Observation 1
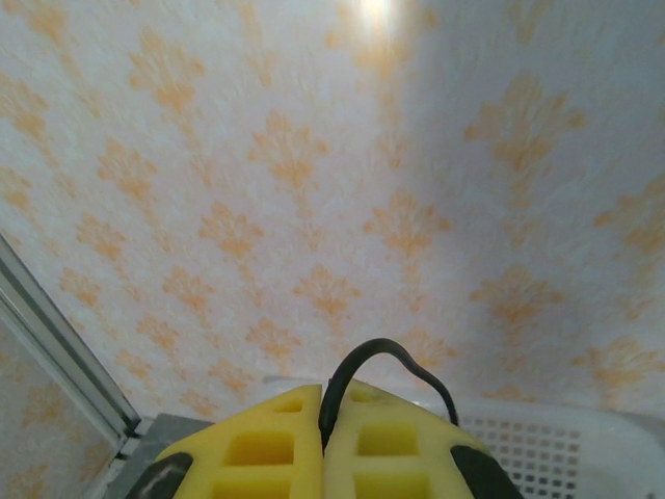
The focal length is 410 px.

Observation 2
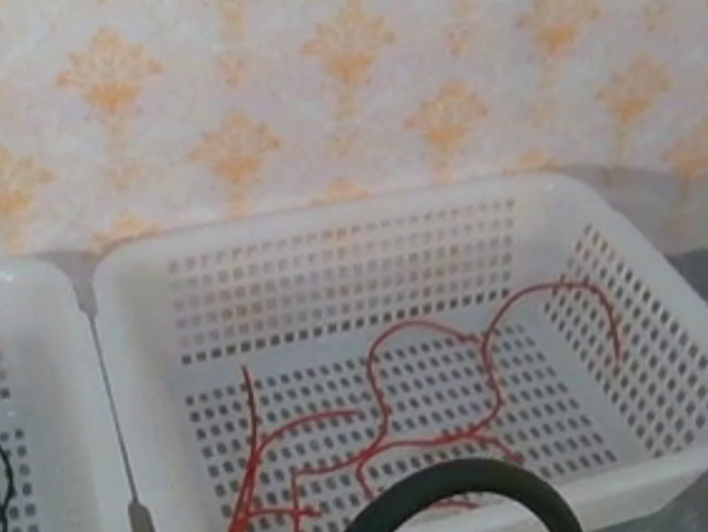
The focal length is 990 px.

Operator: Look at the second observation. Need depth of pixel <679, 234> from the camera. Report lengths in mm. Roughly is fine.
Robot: 816 millimetres
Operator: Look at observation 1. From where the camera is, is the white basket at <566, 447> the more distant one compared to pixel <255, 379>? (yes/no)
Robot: no
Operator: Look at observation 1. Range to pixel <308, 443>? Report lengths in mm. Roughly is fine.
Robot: 65 millimetres
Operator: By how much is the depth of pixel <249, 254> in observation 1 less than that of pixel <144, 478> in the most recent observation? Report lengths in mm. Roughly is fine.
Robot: 143 millimetres
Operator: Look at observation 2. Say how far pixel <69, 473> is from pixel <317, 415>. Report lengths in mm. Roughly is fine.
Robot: 175 millimetres
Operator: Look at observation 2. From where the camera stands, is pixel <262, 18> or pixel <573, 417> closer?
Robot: pixel <262, 18>
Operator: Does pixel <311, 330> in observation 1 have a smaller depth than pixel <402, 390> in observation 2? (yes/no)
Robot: yes
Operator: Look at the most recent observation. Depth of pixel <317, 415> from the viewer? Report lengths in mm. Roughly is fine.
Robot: 650 millimetres
